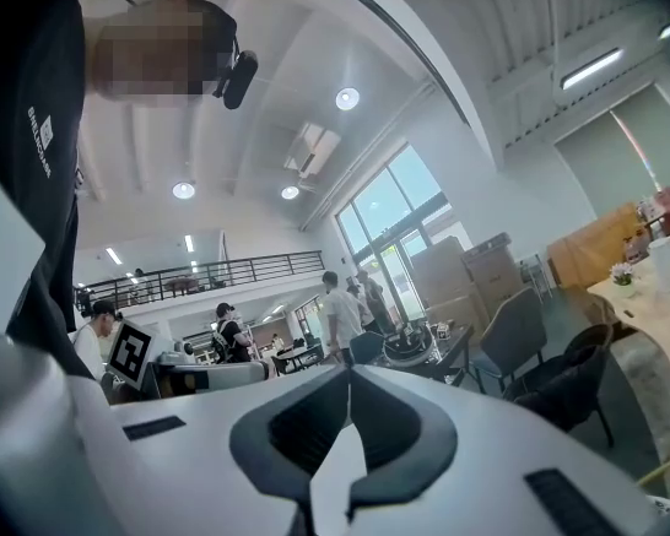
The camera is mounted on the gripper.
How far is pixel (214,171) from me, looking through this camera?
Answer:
Its depth is about 4419 mm.
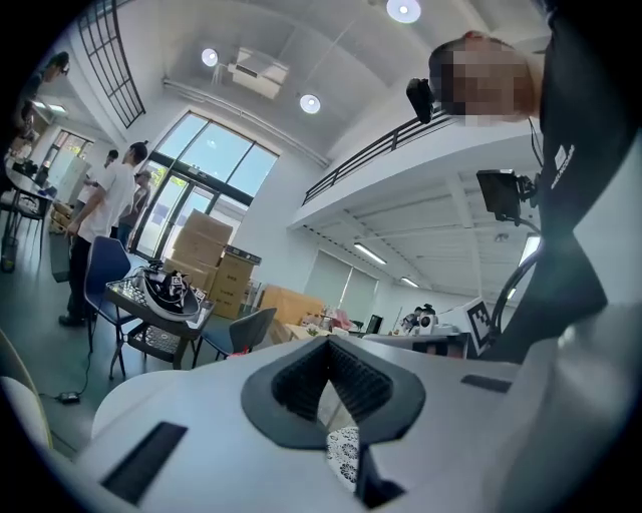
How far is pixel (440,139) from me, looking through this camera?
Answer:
Its depth is about 934 mm.
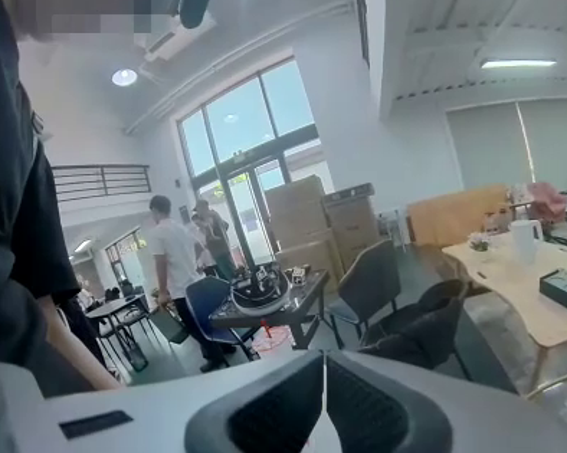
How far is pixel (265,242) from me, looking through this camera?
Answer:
Its depth is about 4886 mm.
